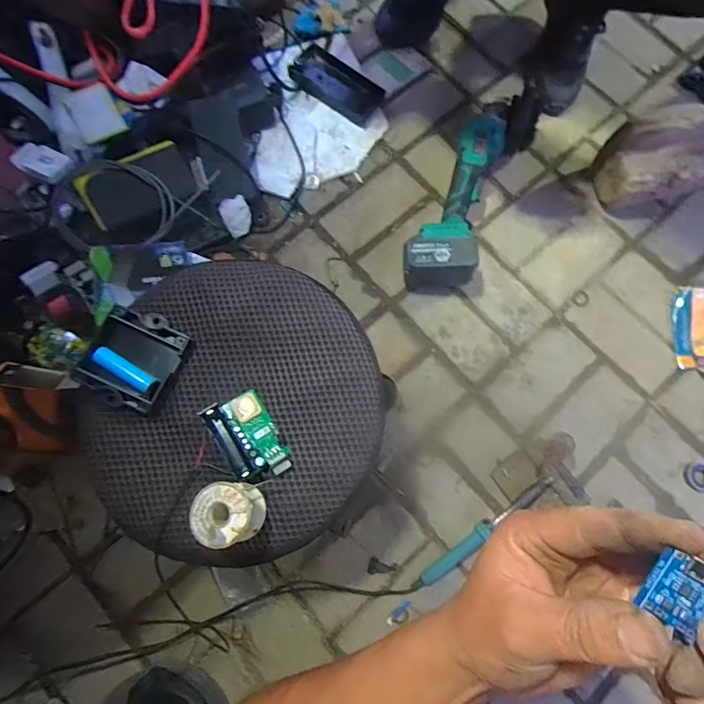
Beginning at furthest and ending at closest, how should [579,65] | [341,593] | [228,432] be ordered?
[579,65] > [341,593] > [228,432]

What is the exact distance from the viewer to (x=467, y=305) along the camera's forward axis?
722 mm

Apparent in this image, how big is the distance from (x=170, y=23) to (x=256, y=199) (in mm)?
317

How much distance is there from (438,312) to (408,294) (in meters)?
0.059

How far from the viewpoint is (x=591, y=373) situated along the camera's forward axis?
69.5 centimetres

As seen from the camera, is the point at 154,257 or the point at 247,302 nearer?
the point at 247,302

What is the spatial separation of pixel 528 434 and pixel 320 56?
0.771 m

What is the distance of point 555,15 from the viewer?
768 mm

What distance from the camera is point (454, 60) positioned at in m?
0.837

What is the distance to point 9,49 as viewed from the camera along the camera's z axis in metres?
0.637

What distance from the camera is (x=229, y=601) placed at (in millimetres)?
603

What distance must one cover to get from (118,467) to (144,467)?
0.94 inches

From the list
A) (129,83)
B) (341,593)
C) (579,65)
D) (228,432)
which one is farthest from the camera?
(579,65)

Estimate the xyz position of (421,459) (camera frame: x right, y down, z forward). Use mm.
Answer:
(106, 165, 660)

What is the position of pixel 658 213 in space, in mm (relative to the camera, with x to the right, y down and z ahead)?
(543, -245, 763)

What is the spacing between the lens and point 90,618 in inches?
23.05

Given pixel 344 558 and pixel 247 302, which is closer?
pixel 247 302

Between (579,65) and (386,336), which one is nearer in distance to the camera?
(386,336)

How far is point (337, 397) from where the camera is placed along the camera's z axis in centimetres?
45.8

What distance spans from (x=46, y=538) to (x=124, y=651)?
7.58 inches

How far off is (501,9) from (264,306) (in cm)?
84.5

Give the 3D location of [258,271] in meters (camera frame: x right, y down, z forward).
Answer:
(-0.105, -0.090, 0.484)

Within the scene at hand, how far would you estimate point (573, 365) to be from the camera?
700 mm
